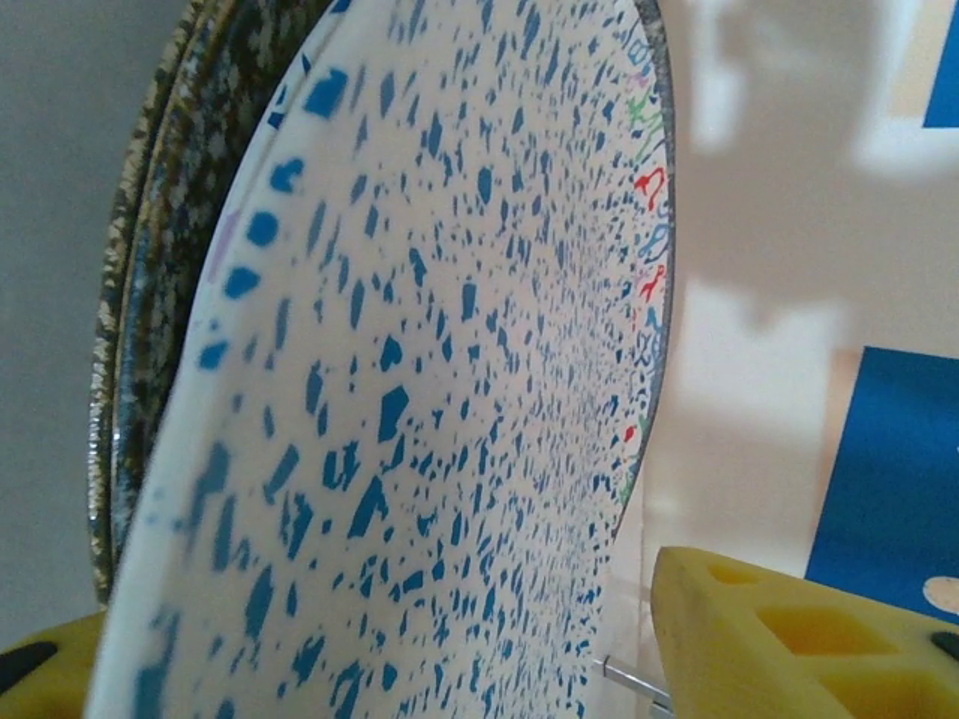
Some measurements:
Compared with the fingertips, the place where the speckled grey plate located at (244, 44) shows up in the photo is higher.
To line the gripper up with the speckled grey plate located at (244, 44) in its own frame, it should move 32 millimeters left and 76 millimeters up.
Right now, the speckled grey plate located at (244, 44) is 83 millimeters from the gripper tips.
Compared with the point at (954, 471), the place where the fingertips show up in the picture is lower.
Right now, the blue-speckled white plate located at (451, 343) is 55 millimeters from the gripper tips.
